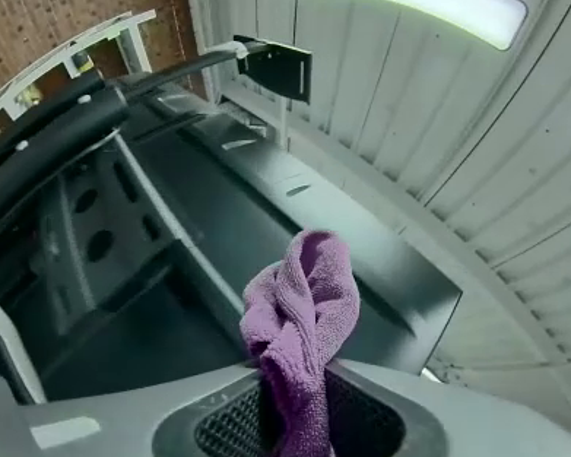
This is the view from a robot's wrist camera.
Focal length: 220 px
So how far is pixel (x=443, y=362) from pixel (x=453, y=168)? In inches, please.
Straight line: 110.7 inches.
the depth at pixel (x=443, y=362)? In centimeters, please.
I'd estimate 233.8 centimeters.
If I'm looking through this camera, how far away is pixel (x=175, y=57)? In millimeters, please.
The camera is 1759 millimeters from pixel (x=175, y=57).
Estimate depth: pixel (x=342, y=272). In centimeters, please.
It's 11.4 centimeters away.
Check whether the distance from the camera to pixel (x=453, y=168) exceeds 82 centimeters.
Yes
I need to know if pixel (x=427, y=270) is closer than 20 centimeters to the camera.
No
